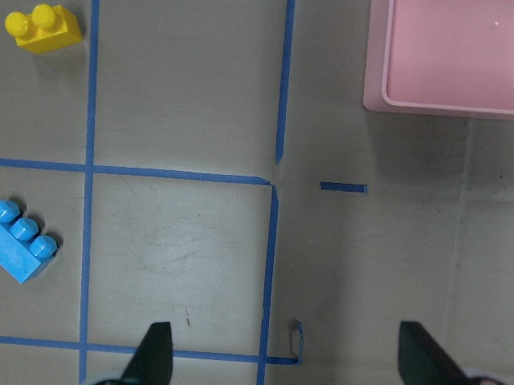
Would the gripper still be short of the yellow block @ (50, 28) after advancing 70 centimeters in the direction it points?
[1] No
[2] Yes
[1] No
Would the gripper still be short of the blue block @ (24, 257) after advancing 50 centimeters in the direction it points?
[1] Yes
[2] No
[2] No
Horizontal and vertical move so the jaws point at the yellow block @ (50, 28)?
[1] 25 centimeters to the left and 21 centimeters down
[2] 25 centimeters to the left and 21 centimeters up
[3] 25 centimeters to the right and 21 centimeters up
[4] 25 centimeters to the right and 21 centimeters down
[2] 25 centimeters to the left and 21 centimeters up
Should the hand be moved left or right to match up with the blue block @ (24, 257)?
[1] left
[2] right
[1] left
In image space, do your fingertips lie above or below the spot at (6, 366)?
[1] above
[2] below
[1] above
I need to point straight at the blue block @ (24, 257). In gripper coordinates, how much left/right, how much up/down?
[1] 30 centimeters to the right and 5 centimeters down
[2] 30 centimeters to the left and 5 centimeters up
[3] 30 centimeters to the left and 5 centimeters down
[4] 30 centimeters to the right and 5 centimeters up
[3] 30 centimeters to the left and 5 centimeters down
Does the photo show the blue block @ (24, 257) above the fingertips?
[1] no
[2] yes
[2] yes
